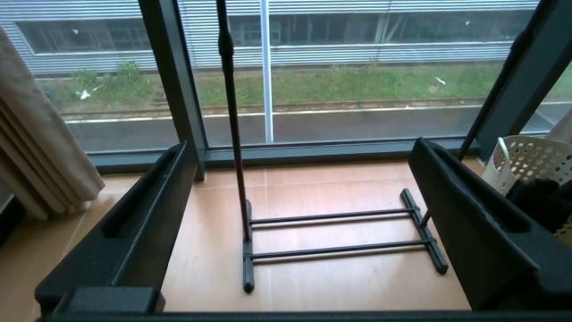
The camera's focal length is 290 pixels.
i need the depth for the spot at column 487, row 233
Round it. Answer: 12 cm.
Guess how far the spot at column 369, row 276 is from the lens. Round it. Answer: 88 cm.
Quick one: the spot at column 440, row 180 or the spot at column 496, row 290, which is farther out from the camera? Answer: The spot at column 440, row 180.
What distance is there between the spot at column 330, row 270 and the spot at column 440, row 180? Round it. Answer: 78 cm.
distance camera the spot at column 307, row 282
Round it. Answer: 87 cm.
